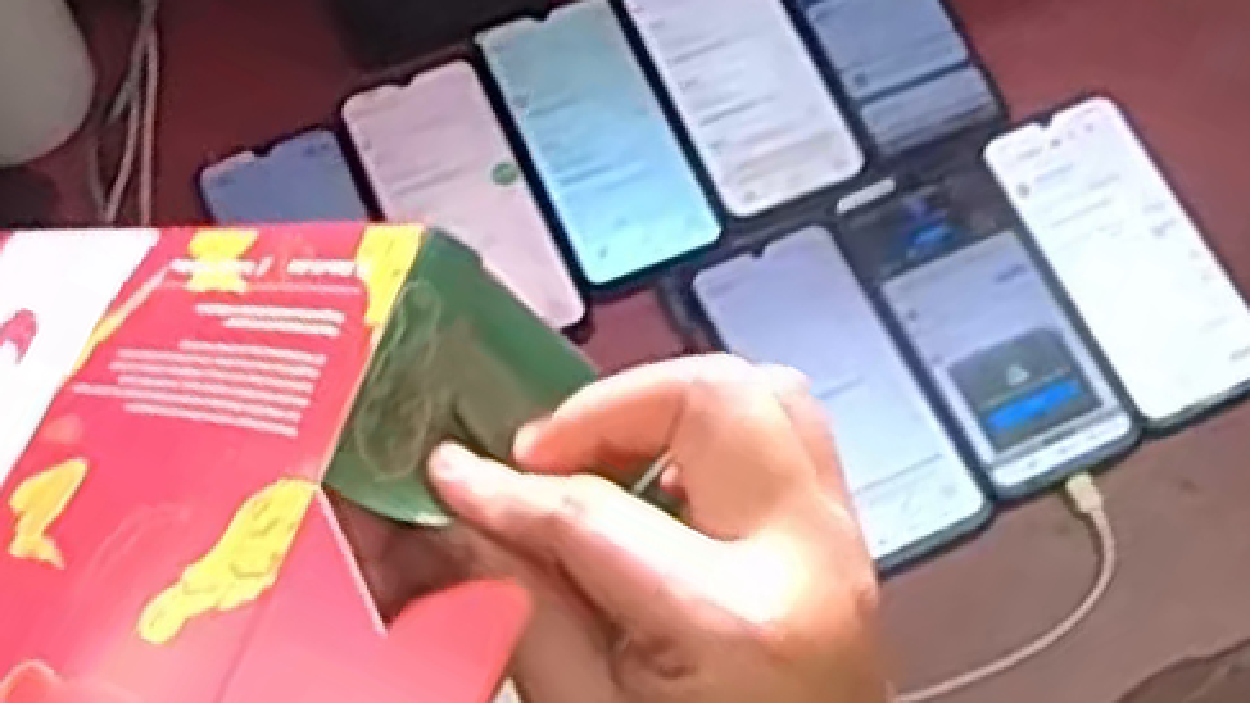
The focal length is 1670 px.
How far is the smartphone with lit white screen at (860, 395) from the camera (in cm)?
76.2
